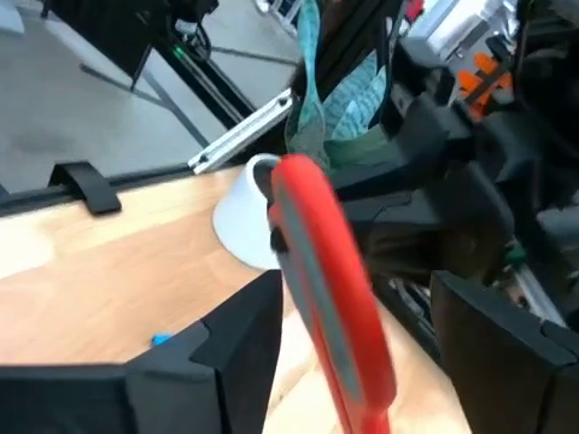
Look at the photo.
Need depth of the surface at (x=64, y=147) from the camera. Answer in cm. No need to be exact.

144

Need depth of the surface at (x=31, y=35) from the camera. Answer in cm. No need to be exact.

176

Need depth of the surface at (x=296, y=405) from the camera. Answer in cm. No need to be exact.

31

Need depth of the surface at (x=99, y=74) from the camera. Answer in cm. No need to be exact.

185

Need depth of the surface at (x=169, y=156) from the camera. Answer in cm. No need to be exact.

174

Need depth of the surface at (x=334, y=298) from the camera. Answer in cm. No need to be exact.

9

